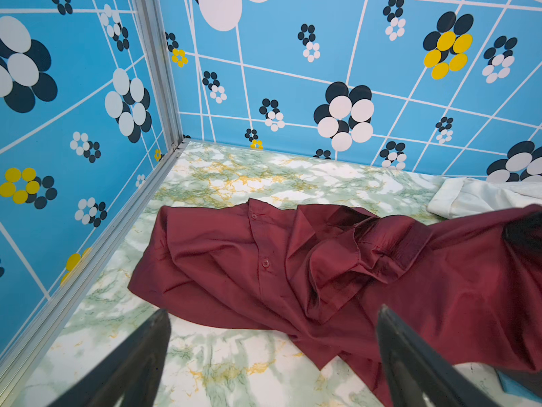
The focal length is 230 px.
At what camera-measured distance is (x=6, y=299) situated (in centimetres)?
31.3

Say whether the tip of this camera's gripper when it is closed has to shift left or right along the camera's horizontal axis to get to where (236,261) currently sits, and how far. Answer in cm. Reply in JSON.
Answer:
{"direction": "left", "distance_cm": 4.6}

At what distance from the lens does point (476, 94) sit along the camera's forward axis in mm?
516

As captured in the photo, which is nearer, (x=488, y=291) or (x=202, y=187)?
(x=488, y=291)

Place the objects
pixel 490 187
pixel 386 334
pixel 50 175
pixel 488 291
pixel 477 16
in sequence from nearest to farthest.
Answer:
pixel 386 334 < pixel 488 291 < pixel 50 175 < pixel 477 16 < pixel 490 187

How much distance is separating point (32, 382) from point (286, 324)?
303mm

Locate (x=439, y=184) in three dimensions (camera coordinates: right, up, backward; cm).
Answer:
(43.8, 4.7, -59.2)

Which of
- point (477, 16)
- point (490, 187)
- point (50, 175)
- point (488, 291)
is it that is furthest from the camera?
point (490, 187)

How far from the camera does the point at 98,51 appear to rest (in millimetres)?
379

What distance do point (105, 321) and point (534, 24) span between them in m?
0.89

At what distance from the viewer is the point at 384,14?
1.441 ft

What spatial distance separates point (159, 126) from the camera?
1.956 ft

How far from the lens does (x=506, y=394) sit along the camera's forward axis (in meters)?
0.31

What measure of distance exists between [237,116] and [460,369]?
2.048ft

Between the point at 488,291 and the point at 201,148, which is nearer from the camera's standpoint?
the point at 488,291

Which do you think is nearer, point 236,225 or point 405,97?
point 236,225

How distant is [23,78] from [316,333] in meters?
0.48

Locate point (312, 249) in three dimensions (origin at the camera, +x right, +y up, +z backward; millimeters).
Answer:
(61, -62, -338)

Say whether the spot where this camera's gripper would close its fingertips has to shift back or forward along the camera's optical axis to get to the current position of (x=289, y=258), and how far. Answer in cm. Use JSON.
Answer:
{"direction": "forward", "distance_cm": 24.4}

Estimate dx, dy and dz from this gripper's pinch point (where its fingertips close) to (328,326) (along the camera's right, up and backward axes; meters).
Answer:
(0.078, -0.106, -0.214)

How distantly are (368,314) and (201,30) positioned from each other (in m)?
0.60

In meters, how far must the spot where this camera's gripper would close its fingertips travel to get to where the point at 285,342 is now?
0.26

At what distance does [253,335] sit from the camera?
32.5 cm

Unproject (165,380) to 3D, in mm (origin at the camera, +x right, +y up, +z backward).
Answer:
(-127, -199, -285)

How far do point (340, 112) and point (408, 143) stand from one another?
0.677 ft

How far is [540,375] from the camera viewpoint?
298mm

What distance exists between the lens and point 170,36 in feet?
1.65
